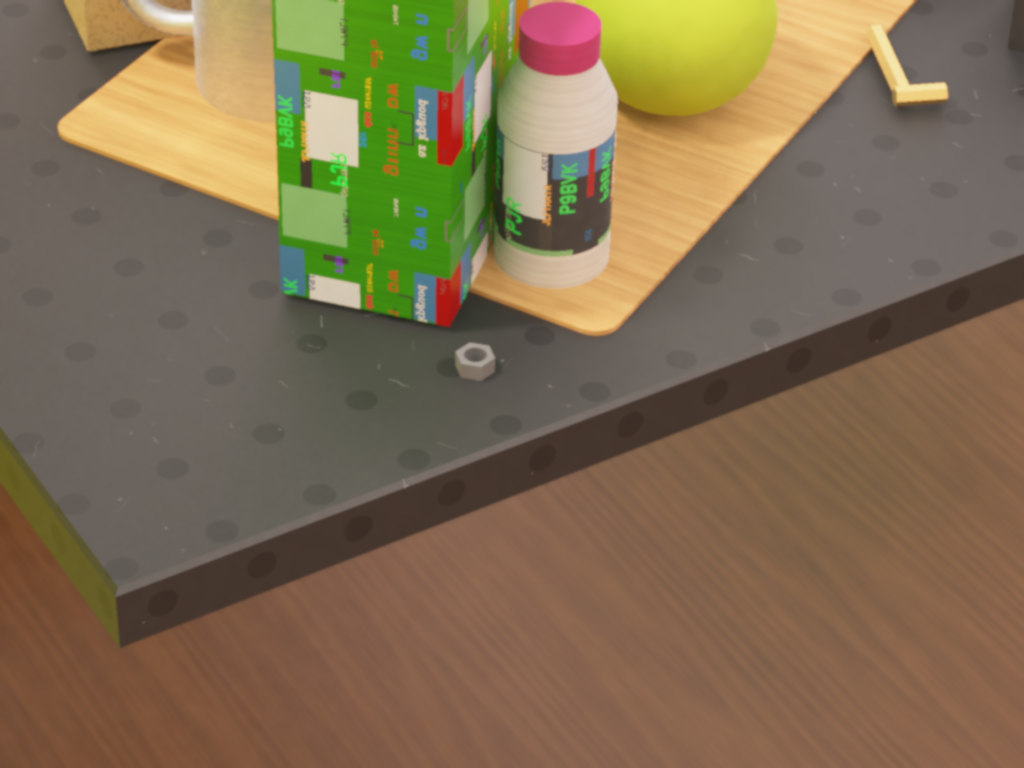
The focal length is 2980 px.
Q1. Guess how far the nut seen at x=475, y=361 is from the lens.
A1. 43.2 in

Q2. How much distance separates the camera from the bottle seen at x=555, y=151?
A2. 43.0 in

Q3. What distance separates the hex key seen at x=897, y=76 from the camera?
A3. 48.7 in

Q4. depth from camera for the surface at x=904, y=546
A4. 86.3 in

Q5. Estimate the real-world distance between the bottle seen at x=555, y=151 and the hex key seen at x=897, y=76.
A5. 8.3 in

Q6. what is distance of the surface at x=248, y=119 to the camera
A6. 47.8 in

